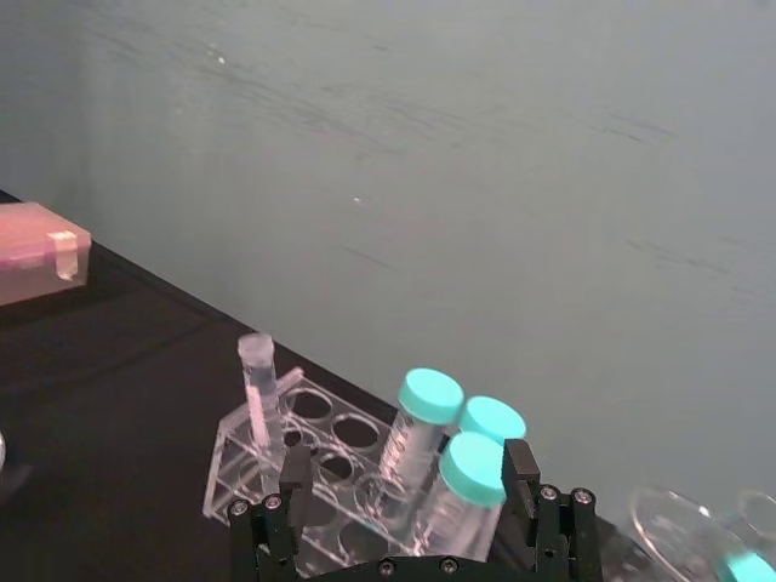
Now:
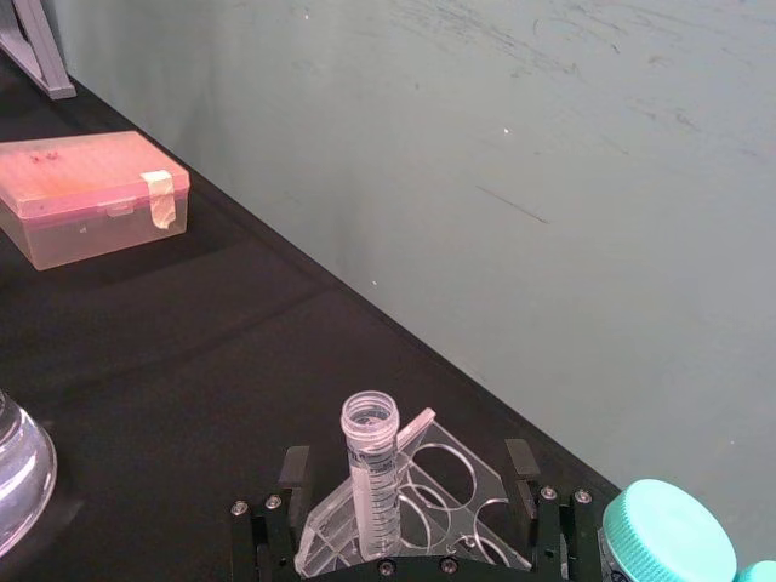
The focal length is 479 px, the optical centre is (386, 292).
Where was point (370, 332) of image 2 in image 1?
hidden
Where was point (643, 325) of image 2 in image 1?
[478, 343]
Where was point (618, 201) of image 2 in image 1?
[445, 247]
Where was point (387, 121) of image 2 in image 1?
[257, 195]
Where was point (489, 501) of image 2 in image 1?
[341, 417]
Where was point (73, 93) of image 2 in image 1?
out of view
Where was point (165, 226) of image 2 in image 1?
[68, 277]
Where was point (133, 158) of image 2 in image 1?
[38, 221]
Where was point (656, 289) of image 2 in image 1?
[482, 312]
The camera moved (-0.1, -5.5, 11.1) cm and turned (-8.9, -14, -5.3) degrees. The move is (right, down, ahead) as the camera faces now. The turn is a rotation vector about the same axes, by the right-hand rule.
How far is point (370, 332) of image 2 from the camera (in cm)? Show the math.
Match in image 1: hidden, so can't triangulate
Estimated depth ≈ 36.6 cm
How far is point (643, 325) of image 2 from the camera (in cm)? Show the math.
Match in image 1: (478, 343)
Lens distortion: small
With the camera's turn undone = (478, 343) rotated by (8.9, 14, 5.3) degrees = (605, 284)
Disparity in y = 284 − 325 = -41 px
Pixels from centre = 284 − 292 = -8 px
Depth = (focal length × move down − pixels from centre × move ahead) ÷ disparity = (479 × (-5.5) − (-8) × 11.1) ÷ (-41) = (-2634.5 − (-88.8)) ÷ (-41) = -2545.7 ÷ (-41) = 62.1 cm
